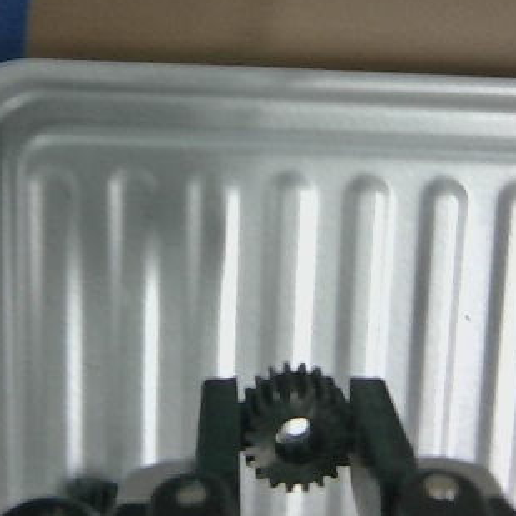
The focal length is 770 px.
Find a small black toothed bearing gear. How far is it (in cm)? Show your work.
Pixel: (297, 416)
Opposite edges: (293, 370), (299, 484)
Size in pixels = sqrt((299 - 293)^2 + (484 - 370)^2) = 114 px
Real size: about 2.2 cm
Distance = focal length * real size / size in pixels = 770 * 2.2 / 114 = 14.9 cm
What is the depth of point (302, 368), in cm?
16.1
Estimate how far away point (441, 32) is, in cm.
20.0
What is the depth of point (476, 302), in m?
0.208
